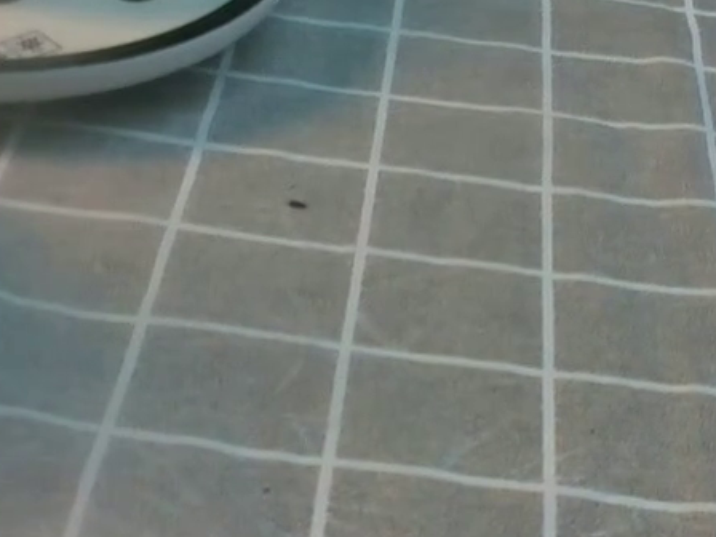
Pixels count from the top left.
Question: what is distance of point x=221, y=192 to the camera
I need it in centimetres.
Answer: 39.1 centimetres

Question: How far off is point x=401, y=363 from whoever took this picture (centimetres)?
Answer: 34.3 centimetres

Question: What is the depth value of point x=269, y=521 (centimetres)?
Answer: 29.9 centimetres

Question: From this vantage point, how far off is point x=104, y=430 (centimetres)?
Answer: 31.7 centimetres

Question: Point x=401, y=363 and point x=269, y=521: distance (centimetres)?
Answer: 6.1 centimetres

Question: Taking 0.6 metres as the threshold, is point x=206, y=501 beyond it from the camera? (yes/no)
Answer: No

